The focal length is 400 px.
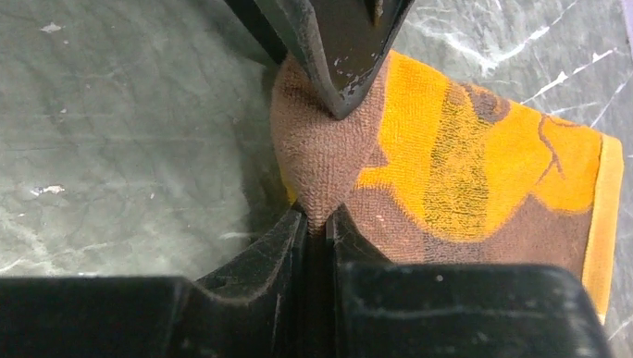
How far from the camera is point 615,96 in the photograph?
0.360 metres

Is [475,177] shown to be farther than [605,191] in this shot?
No

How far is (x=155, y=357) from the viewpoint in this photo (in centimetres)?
3.1

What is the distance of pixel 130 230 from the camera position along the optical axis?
5.11 inches

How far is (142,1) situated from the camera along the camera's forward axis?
132mm

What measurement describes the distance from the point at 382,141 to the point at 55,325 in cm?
15.1

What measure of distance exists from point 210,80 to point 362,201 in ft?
0.251

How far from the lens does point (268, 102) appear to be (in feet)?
0.516

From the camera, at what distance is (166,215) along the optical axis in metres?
0.135

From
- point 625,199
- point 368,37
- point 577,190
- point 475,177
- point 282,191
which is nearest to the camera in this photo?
point 368,37

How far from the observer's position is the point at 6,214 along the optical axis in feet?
0.369

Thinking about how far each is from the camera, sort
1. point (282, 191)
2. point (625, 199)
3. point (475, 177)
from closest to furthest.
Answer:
point (282, 191) → point (475, 177) → point (625, 199)

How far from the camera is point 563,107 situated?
11.72 inches

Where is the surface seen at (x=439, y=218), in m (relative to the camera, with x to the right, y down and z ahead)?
(0.059, 0.019, 0.191)

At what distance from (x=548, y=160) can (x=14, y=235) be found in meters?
0.254

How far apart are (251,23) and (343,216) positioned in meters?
0.077

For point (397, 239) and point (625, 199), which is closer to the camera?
point (397, 239)

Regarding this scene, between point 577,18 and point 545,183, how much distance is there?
0.598 feet

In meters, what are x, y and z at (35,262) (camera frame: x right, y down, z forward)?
(-0.078, 0.023, 0.116)

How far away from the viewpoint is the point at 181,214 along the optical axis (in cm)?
13.8

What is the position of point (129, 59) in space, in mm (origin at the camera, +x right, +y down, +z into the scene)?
(-60, -38, 130)

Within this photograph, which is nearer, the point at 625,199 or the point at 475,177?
the point at 475,177
